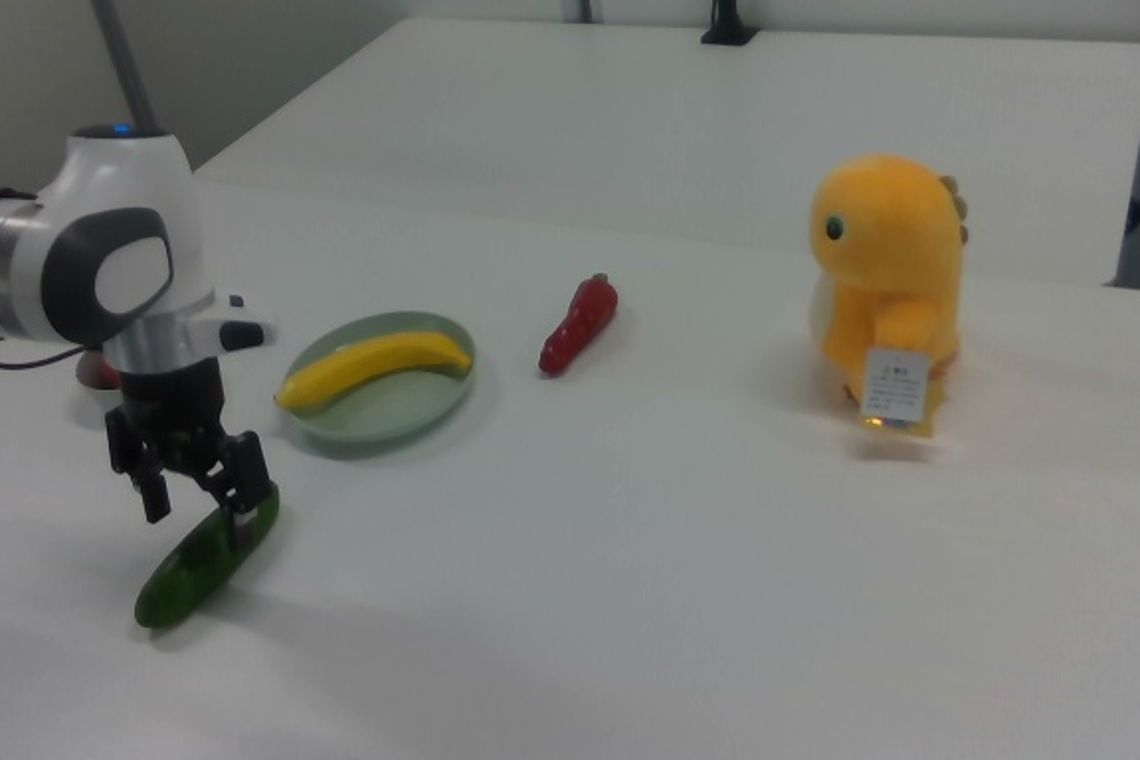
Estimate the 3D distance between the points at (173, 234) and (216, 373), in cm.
13.1
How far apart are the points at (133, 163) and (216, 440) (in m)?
0.233
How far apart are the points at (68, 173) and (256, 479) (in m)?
0.283
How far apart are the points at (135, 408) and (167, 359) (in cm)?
5.7
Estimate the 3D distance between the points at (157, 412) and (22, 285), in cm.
17.7
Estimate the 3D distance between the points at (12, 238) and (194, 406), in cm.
20.5
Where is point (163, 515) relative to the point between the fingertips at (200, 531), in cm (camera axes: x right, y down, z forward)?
-3.8, -0.9, 2.0
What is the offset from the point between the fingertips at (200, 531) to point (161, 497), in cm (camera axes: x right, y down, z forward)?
-3.8, -2.5, 1.5
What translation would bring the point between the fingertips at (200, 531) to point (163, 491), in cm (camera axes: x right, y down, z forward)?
-3.7, -3.0, 1.6
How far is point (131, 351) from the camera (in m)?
0.890
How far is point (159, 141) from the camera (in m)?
0.855
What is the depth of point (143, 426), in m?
0.924
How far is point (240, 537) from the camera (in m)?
0.968
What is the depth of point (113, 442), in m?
0.994
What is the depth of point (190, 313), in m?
0.897
